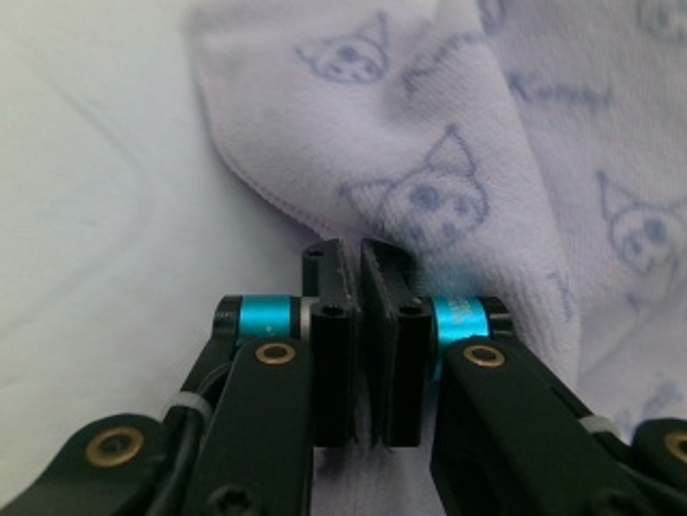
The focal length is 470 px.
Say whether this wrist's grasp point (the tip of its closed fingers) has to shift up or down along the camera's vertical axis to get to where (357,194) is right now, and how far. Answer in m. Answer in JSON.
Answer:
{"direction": "up", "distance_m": 0.022}

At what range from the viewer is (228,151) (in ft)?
0.508

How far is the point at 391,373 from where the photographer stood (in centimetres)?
8.1

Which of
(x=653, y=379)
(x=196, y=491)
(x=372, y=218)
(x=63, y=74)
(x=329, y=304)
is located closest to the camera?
(x=196, y=491)

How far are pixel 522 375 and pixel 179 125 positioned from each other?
0.141m

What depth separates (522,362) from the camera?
7.3 centimetres

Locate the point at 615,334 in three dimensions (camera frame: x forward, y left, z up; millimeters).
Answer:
(139, -77, -22)

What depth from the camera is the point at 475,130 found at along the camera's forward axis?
0.340 ft

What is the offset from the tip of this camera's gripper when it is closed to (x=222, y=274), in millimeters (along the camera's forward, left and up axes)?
(23, 36, 3)

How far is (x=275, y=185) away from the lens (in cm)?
14.0

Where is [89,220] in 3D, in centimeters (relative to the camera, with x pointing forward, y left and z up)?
(13.6, 7.7, 1.1)

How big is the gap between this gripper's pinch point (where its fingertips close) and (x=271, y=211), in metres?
0.048

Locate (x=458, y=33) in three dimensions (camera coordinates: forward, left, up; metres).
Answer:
(0.117, -0.028, 0.055)

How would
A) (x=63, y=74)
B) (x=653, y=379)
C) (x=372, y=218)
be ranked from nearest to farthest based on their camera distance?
1. (x=372, y=218)
2. (x=653, y=379)
3. (x=63, y=74)

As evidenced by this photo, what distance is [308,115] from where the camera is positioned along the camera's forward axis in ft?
0.448

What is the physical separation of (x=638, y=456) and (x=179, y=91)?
17.3cm

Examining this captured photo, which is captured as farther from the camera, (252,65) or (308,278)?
(252,65)

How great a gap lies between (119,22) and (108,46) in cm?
1.6

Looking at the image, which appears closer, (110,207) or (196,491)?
(196,491)

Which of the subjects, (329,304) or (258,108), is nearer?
(329,304)

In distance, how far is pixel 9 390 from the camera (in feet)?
0.352

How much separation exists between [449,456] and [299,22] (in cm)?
15.4

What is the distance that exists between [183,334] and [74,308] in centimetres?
3.1

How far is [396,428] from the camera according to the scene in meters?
0.083

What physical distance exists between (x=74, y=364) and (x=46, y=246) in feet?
0.125

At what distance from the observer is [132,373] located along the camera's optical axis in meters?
0.116

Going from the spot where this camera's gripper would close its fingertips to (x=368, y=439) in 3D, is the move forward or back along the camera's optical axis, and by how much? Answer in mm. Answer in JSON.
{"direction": "back", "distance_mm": 22}
